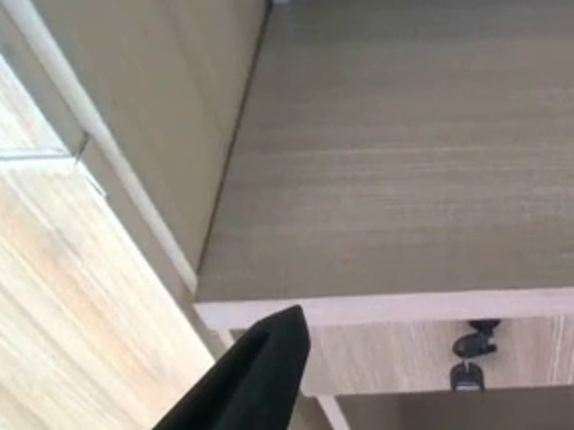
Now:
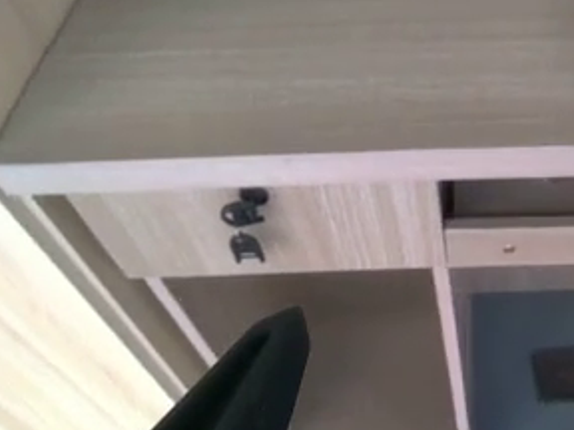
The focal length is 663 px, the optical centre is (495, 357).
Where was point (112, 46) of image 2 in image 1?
[306, 143]
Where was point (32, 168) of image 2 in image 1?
[246, 305]
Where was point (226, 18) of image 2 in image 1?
[428, 106]
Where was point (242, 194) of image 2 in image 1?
[472, 323]
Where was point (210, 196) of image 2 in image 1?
[434, 325]
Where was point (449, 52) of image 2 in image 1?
out of view
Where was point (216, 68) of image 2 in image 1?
[435, 172]
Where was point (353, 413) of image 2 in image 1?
out of view
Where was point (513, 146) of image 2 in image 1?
out of view
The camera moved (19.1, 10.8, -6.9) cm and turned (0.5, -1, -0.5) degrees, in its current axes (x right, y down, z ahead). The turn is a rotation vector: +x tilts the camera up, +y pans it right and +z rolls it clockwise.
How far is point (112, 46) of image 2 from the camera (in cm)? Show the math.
Same point in image 1: (306, 143)
Lens distortion: small
Corrected for the turn = (306, 143) rotated by (-0.5, 1, 0.5) degrees = (321, 149)
Disparity in x = 321 - 112 = 209 px
Pixels from centre = 321 - 495 = -174 px
Depth = (focal length * move right - pixels from centre * move ahead) / disparity = (663 * 19.1 - (-174) * (-6.9)) / 209 = (12663.3 - 1200.6) / 209 = 11462.7 / 209 = 54.8 cm
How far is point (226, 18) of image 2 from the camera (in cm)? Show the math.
Same point in image 1: (428, 106)
Lens distortion: small
Corrected for the turn = (428, 106) rotated by (-0.5, 1, 0.5) degrees = (442, 112)
Disparity in x = 442 - 226 = 216 px
Pixels from centre = 442 - 495 = -53 px
Depth = (focal length * move right - pixels from centre * move ahead) / disparity = (663 * 19.1 - (-53) * (-6.9)) / 216 = (12663.3 - 365.7) / 216 = 12297.6 / 216 = 56.9 cm
